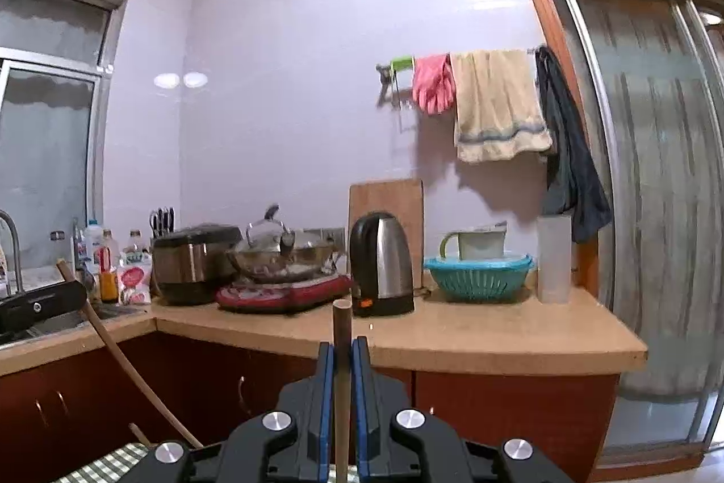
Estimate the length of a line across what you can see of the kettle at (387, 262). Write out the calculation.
Real span ≈ 13.8 cm
Edge pixels: (350, 265), (409, 261)
Apparent span = √((409 − 350)² + (265 − 261)²) = 59 px
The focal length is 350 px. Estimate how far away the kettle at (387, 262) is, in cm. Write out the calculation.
Depth = focal length × real span ÷ apparent span = 350 × 13.8 ÷ 59 = 81.9 cm
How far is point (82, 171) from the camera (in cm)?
127.1
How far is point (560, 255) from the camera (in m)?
0.726
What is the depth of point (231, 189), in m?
1.442
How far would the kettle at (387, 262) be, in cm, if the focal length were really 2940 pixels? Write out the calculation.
Depth = focal length × real span ÷ apparent span = 2940 × 13.8 ÷ 59 = 687.7 cm
